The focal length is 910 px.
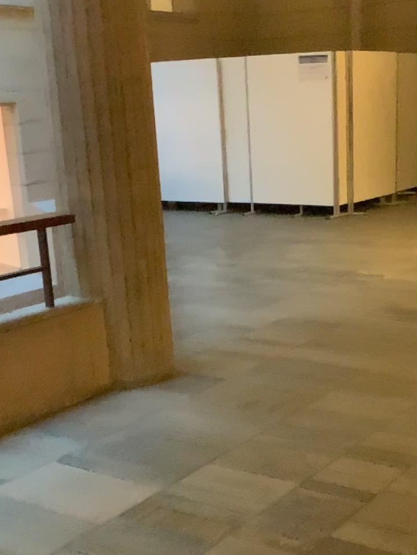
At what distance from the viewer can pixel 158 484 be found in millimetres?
3567

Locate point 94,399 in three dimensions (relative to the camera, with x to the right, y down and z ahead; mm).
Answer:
(-575, 617, 4644)

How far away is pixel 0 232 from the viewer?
14.1 feet

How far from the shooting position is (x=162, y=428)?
4.16 metres

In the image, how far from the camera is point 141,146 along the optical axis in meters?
4.75

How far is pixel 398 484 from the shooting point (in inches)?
134

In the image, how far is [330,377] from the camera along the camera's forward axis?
15.4 feet

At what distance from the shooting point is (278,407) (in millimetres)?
4335

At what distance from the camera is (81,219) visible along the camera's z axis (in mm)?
4676

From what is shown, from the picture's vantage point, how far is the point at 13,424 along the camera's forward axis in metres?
4.27
